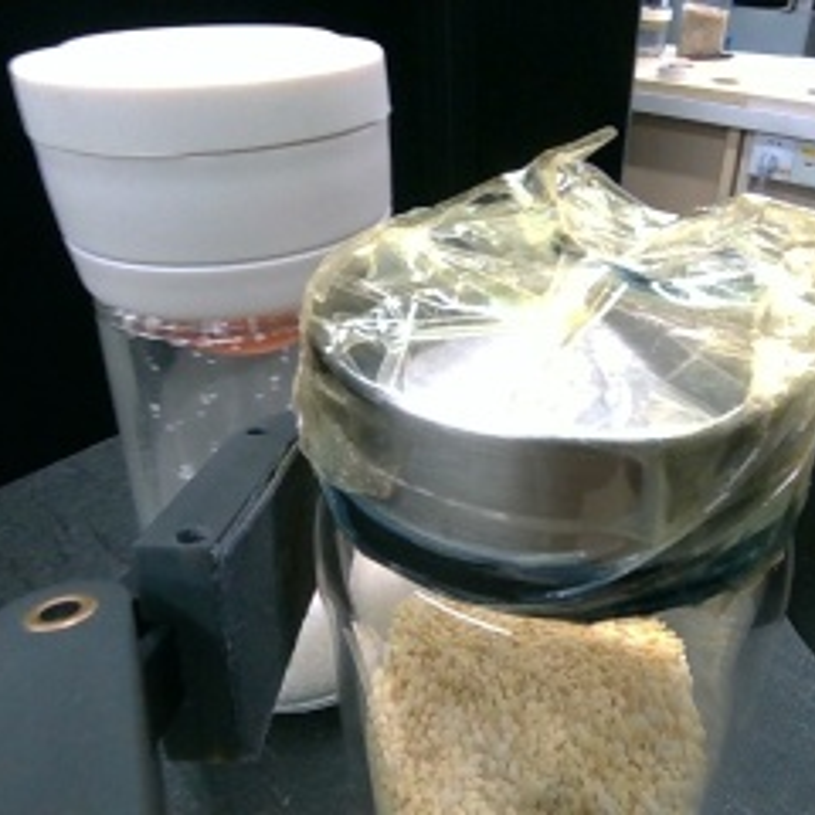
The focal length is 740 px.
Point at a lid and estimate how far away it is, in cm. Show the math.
Location: (202, 89)
Edge pixels: (19, 98), (385, 82)
Apparent size = √((385 - 19)² + (98 - 82)²) = 366 px
Actual size ≈ 5.4 cm
Distance = focal length · actual size / apparent size = 740 · 5.4 / 366 = 10.9 cm
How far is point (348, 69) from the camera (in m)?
0.111
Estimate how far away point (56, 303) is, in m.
1.144
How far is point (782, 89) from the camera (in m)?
1.482
